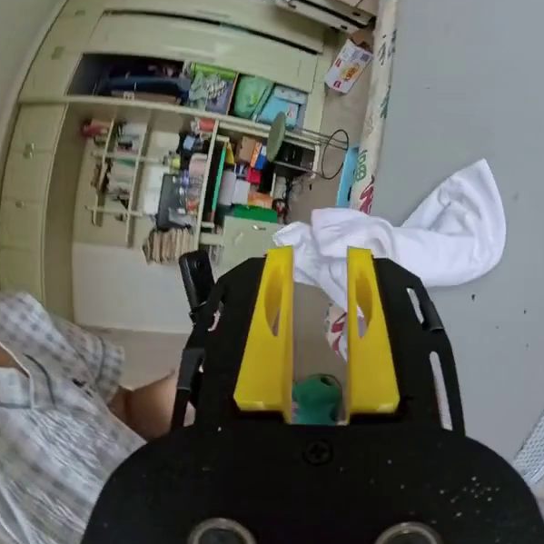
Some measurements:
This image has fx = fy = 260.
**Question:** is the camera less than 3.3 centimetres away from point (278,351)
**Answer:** No.

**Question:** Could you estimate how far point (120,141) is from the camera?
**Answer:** 227.1 centimetres.

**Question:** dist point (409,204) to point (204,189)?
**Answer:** 201.1 centimetres.

